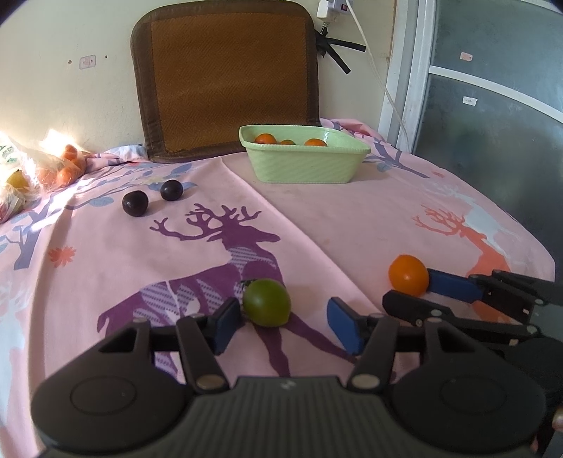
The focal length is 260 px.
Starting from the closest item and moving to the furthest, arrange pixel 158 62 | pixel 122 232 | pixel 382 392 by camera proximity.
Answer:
pixel 382 392, pixel 122 232, pixel 158 62

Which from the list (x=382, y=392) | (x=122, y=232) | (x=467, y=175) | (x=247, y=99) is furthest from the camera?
(x=467, y=175)

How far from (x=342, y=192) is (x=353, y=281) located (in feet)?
0.52

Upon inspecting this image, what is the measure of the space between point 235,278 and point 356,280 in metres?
0.09

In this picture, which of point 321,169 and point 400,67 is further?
point 400,67

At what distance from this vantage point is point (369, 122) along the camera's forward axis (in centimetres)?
68.0

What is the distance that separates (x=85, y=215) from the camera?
0.23 metres

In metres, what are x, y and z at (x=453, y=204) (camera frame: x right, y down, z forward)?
(0.252, -0.057, 0.339)

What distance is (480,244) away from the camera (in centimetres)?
26.2

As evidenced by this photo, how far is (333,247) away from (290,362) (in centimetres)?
11.5

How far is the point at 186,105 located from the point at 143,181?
0.21 m

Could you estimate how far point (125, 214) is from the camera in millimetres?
242

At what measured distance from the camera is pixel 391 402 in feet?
0.17

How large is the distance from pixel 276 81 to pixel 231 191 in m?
0.33

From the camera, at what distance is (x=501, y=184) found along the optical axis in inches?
17.93

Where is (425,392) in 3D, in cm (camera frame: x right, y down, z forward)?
(3.4, 3.7, 5.0)

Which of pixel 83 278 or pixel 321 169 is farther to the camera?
pixel 321 169

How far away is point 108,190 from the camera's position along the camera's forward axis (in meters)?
0.29

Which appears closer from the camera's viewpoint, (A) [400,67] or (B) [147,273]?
(B) [147,273]

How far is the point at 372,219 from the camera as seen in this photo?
0.27m

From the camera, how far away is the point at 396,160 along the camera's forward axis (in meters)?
0.50

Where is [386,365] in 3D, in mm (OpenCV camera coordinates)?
(28, 35, 65)

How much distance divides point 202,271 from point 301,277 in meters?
0.07
